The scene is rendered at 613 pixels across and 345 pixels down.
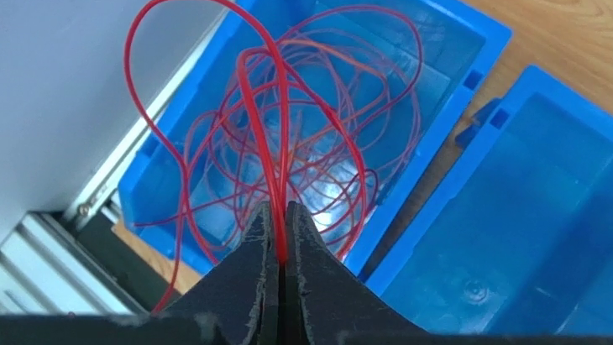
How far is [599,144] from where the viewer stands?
320 mm

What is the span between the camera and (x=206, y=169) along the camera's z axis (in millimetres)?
429

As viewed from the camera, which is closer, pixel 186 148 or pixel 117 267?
pixel 186 148

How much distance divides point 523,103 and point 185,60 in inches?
11.98

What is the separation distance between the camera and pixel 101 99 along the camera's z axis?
0.42 m

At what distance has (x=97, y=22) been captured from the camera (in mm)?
354

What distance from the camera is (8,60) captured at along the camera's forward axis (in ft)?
1.01

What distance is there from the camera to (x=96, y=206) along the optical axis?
496mm

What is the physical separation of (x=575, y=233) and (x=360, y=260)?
19.1 cm

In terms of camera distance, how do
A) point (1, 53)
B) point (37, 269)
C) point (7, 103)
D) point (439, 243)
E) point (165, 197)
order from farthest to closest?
point (37, 269) → point (439, 243) → point (165, 197) → point (7, 103) → point (1, 53)

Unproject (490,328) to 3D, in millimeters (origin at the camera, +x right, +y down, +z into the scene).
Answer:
(136, 115, 412)

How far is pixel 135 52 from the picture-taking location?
16.53 inches

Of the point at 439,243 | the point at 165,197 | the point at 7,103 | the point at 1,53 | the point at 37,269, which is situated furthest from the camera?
the point at 37,269

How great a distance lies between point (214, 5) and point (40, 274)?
10.80 inches

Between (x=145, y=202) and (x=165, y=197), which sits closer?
(x=145, y=202)

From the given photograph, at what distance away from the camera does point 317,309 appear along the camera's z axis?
0.08m

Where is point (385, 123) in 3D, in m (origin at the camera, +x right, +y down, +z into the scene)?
(0.060, -0.038, 0.422)

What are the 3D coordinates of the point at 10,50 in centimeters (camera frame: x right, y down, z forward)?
(-17.2, -7.1, 30.5)

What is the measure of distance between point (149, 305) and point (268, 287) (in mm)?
400

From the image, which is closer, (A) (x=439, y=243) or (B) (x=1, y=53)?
(B) (x=1, y=53)

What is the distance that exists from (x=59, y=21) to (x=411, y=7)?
216 mm

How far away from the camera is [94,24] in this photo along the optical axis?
35.2 centimetres

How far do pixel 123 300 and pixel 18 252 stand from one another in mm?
100
